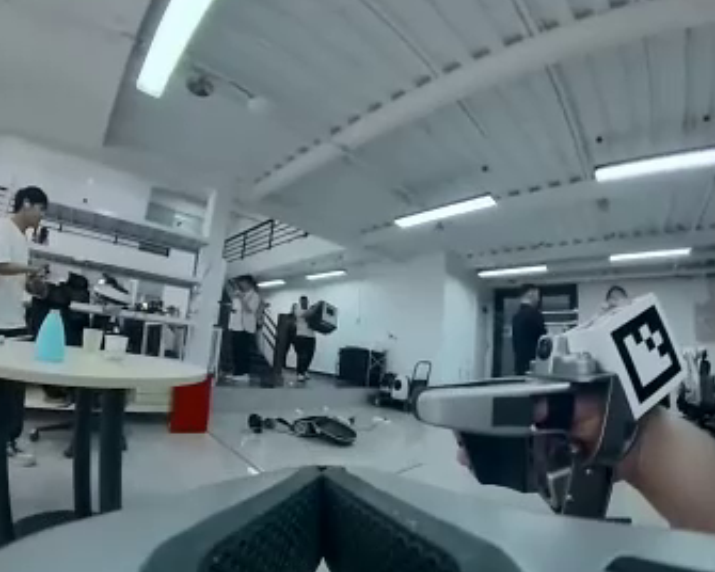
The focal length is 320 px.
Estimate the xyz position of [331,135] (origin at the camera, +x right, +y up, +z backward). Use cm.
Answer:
(-21.7, 142.3, -291.2)

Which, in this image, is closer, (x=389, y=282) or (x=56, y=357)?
(x=56, y=357)

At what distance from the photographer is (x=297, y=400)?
13.874 ft

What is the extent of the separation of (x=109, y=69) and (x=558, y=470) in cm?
334.2

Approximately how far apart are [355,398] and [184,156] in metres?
4.317

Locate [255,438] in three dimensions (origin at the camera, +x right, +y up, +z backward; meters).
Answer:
(-0.914, -1.393, -2.628)

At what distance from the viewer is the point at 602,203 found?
360.8 centimetres

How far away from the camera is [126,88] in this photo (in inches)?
86.23

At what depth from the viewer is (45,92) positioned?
6.430ft

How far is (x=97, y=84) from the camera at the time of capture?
2.043 metres

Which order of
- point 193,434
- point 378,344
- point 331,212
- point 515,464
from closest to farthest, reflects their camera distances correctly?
point 515,464 < point 193,434 < point 331,212 < point 378,344

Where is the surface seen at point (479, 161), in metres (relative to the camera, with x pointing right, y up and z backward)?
(1.258, 1.286, -3.193)

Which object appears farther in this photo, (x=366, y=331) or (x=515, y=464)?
(x=366, y=331)

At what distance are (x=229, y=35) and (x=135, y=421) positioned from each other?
328.3 centimetres

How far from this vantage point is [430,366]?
209.80 inches

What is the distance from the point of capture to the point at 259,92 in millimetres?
2433

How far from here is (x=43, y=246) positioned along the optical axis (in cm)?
192.8

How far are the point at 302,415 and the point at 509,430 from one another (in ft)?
13.669

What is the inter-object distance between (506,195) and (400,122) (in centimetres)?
192.4

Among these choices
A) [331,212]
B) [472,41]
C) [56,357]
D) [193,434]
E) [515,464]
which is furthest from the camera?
[331,212]

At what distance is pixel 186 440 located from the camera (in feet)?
7.282

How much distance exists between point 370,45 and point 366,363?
4.799 m

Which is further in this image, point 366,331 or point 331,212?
point 366,331
